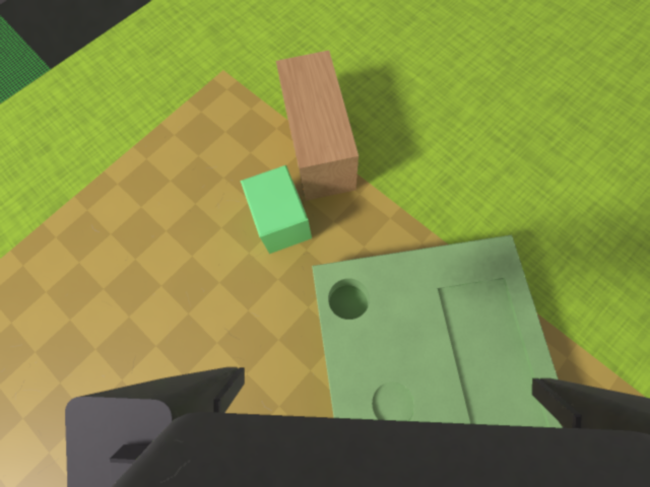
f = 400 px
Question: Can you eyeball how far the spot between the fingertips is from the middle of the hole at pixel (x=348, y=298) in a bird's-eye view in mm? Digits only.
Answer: 47

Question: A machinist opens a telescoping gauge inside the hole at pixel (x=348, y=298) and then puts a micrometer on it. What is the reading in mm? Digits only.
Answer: 25

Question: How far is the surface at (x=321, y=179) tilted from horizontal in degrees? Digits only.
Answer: 90

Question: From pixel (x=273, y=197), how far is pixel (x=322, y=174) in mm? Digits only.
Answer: 35

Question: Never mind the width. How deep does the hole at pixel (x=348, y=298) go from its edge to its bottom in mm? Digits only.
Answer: 20

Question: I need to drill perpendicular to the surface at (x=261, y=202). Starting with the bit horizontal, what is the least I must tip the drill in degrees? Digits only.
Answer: 90

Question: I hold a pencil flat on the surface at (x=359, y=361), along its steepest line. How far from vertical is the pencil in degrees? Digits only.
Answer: 90

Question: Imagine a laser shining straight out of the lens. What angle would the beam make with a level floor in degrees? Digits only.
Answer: 71

